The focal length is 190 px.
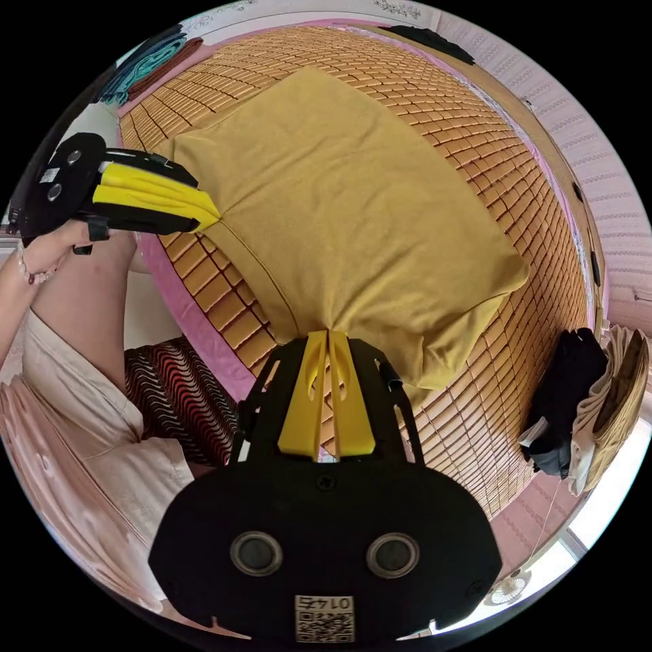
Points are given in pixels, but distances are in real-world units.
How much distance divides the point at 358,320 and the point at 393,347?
0.034 metres

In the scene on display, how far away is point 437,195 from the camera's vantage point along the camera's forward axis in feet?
0.439

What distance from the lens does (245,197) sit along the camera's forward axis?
0.124 metres

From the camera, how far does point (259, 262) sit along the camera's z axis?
0.132 meters

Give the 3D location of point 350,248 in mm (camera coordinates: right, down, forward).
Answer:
(18, -64, 135)

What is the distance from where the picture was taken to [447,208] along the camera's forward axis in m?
0.136

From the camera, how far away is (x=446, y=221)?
0.451 ft

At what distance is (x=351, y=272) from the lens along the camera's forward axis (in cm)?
13.6

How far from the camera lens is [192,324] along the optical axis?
5.28 inches

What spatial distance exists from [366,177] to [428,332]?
142mm

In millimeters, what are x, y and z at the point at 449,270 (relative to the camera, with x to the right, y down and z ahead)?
(108, -54, 141)

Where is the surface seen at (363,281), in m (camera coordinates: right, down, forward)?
(0.027, -0.038, 0.136)

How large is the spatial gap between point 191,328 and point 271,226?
0.104m

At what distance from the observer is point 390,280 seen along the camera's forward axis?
5.40 inches

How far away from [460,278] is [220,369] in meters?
0.221

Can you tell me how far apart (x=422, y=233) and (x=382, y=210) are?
1.55 inches

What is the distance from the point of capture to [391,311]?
0.140m

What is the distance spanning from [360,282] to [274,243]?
0.234 feet
